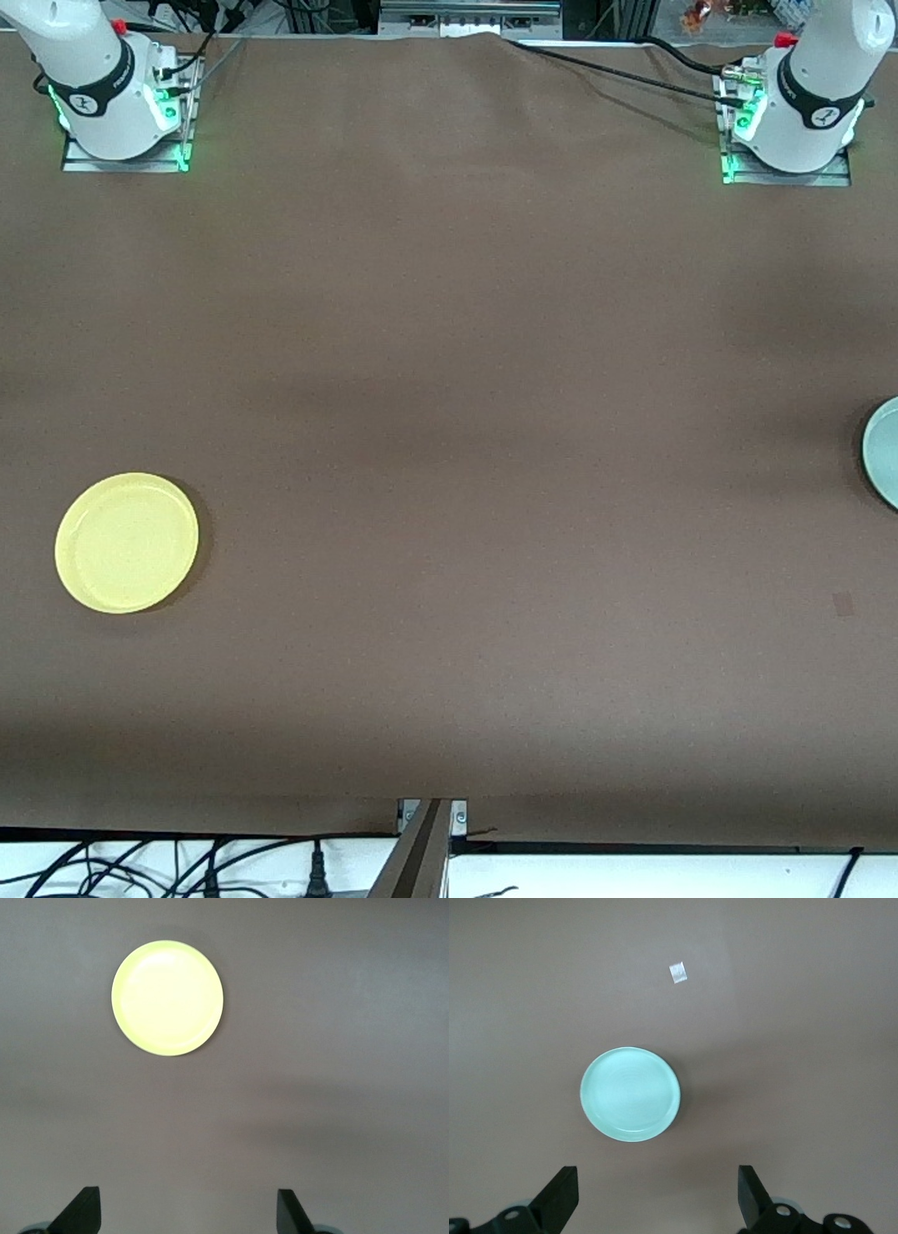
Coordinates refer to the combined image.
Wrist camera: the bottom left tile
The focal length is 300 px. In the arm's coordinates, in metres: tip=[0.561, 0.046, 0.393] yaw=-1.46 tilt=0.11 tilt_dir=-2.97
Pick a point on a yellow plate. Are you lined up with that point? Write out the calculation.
Yellow plate: pixel (167, 999)
Going straight down, the gripper lands at: (202, 1069)
Error right in the image ≈ -0.055 m
Error up in the image ≈ 0.126 m
Image right, in the arm's axes = (cos(yaw), sin(yaw)) = (cos(-1.46), sin(-1.46)) = (0.111, -0.994)
Image up, in the arm's axes = (-sin(yaw), cos(yaw)) = (0.994, 0.111)
Move = error right × image right + error up × image up = -0.055 × (0.111, -0.994) + 0.126 × (0.994, 0.111) = (0.119, 0.069) m
New position = tip + move = (0.561, 0.046) + (0.119, 0.069) = (0.680, 0.115) m
Distance to move = √(0.119² + 0.069²) = 0.138 m
Lined up (within 0.02 m)? 0.138 ≥ 0.02, so no
